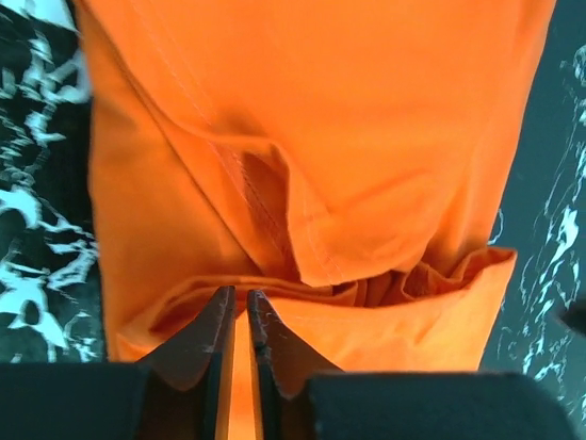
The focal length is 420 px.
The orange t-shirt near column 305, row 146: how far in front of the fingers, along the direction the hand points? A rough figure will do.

5 cm forward.

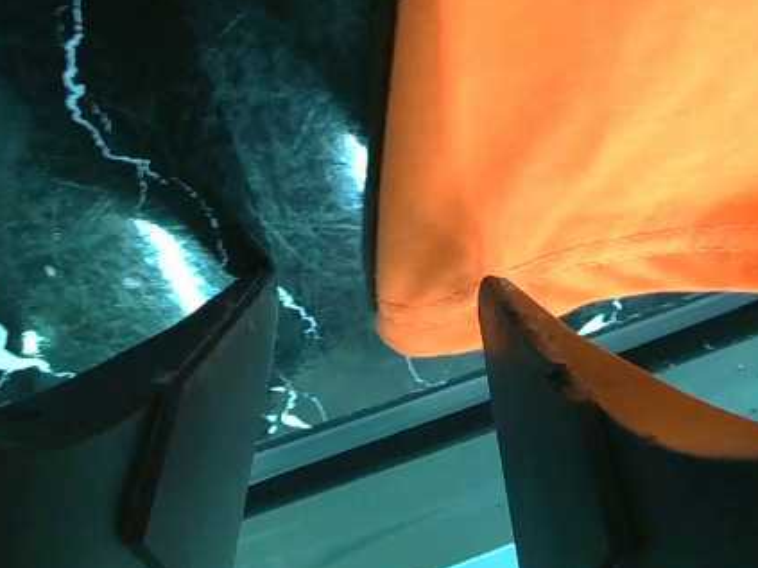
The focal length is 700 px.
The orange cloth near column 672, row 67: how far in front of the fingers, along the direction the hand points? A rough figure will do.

3 cm forward.

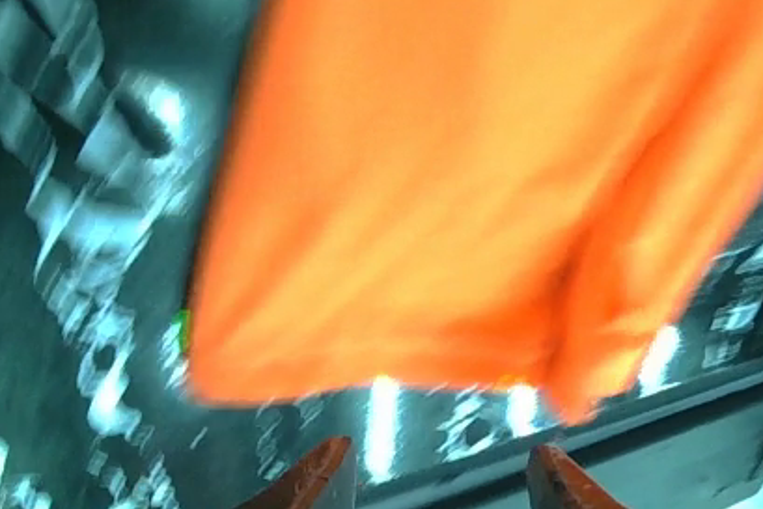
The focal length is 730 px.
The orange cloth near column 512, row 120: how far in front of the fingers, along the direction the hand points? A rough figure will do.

10 cm forward.

